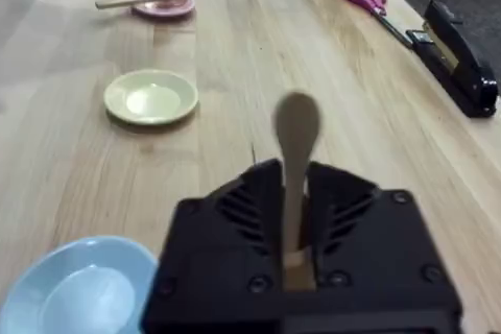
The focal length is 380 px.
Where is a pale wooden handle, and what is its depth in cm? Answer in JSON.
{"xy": [104, 4], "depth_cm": 43.6}
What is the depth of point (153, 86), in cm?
35.9
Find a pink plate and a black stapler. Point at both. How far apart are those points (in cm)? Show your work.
Pink plate: at (167, 9), depth ≈ 47.4 cm
Black stapler: at (455, 63), depth ≈ 45.1 cm
Difference in the image plane ≈ 35.5 cm
Depth difference = 47.4 - 45.1 = 2.3 cm
Straight-line distance = √(difference in the image plane² + depth difference²) = √(35.5² + 2.3²) = 35.6 cm
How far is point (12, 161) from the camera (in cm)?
27.2
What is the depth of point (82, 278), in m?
0.216
